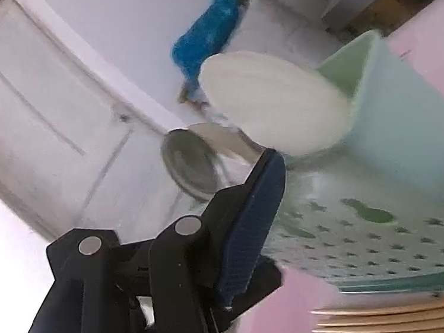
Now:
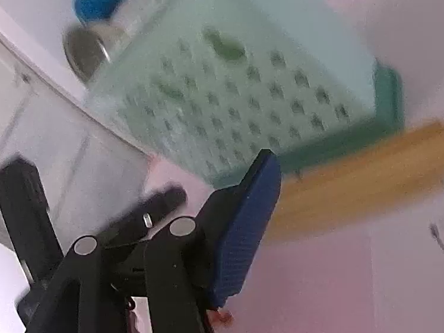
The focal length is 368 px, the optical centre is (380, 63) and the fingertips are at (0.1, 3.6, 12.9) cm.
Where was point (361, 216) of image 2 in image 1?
out of view
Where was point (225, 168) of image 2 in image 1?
[354, 279]
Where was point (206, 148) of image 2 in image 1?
[334, 266]
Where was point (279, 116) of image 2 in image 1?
[425, 255]
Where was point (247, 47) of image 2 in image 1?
[398, 215]
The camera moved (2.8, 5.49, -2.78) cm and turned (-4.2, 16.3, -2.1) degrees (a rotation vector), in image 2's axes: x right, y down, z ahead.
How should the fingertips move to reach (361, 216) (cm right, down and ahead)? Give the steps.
In image 1: out of view, so can't triangulate
Estimated depth ≈ 19.2 cm
Right of the camera ≈ -1.1 cm
Down from the camera ≈ 8.5 cm
From the fingertips = (right, down, depth) - fingertips = (-1.1, 8.5, 19.2) - (0.1, 3.6, 12.9) = (-1.2, 4.9, 6.3) cm
Would the fingertips close on that exact spot? no
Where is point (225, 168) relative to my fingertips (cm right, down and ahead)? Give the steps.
In image 1: (354, 279)
Lens distortion: too large to triangulate
Estimated depth ≈ 24.6 cm
Right of the camera ≈ -11.4 cm
Down from the camera ≈ 7.7 cm
From the fingertips = (right, down, depth) - fingertips = (-11.4, 7.7, 24.6) - (0.1, 3.6, 12.9) = (-11.5, 4.1, 11.7) cm
Would the fingertips close on that exact spot? no
